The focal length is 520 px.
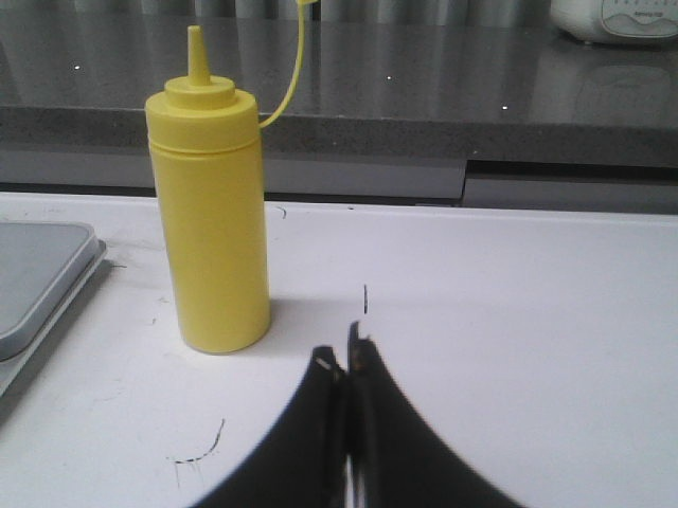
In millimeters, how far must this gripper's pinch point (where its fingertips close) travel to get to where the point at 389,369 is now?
234

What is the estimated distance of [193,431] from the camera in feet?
0.973

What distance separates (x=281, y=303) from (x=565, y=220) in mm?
308

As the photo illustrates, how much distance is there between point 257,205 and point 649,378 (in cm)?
27.6

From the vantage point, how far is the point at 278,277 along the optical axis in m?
0.430

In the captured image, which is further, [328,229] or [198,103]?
[328,229]

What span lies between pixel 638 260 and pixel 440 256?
0.175 meters

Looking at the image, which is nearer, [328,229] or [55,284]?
[55,284]

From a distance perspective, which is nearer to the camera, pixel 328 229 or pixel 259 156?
pixel 259 156

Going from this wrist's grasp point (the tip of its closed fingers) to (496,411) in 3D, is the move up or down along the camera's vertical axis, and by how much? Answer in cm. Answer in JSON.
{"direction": "down", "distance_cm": 7.0}

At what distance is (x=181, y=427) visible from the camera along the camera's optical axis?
299 mm

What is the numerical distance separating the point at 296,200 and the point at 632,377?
0.347 metres

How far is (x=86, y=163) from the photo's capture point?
535mm

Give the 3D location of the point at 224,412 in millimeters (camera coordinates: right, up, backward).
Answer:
(-66, -100, -308)

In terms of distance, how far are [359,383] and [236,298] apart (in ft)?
0.812

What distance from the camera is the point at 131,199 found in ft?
1.791

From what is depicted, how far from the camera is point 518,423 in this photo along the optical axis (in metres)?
0.307

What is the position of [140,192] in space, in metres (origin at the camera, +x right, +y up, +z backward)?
(-0.206, 0.052, -0.552)

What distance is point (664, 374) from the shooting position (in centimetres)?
34.5

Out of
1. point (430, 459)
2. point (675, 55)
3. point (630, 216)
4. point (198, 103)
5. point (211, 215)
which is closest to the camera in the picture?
point (430, 459)

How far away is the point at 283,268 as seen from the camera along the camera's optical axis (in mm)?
443

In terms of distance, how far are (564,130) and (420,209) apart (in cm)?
15.2

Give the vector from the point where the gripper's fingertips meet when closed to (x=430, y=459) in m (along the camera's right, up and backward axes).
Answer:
(0.010, 0.003, 0.046)

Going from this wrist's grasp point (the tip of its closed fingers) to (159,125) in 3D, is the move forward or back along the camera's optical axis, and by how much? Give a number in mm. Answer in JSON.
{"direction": "forward", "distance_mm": 157}

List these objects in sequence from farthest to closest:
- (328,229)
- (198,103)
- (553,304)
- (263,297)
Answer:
(328,229) > (553,304) > (263,297) > (198,103)

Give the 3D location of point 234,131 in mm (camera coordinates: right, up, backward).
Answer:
(-54, 59, -278)

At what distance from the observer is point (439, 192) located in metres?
0.545
